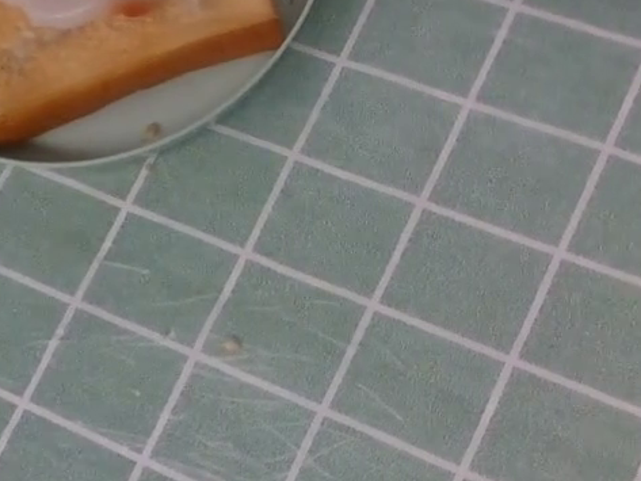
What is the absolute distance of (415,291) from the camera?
41.4 cm

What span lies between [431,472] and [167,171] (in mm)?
142

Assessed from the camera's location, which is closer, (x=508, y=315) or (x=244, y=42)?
(x=508, y=315)

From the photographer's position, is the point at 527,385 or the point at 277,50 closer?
the point at 527,385

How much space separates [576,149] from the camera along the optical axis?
16.80 inches

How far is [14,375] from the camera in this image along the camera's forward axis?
0.417m

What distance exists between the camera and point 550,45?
1.450 feet

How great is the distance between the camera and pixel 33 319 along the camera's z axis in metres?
0.424

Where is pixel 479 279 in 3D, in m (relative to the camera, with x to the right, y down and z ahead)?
(0.052, 0.013, 0.414)

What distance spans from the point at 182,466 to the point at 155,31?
0.153 metres

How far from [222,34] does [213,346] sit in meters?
0.109

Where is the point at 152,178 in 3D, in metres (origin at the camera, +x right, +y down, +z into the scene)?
(-0.060, -0.023, 0.439)

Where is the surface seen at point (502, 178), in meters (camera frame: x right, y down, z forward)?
(0.061, -0.021, 0.426)

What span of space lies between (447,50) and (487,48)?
1.3cm

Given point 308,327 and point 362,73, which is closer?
point 308,327

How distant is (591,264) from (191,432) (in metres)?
0.141

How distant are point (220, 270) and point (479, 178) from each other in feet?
0.305

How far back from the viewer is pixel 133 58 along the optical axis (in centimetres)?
43.2

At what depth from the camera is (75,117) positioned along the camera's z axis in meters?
0.444

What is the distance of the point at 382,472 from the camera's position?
393 mm

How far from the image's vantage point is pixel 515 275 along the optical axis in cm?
41.3
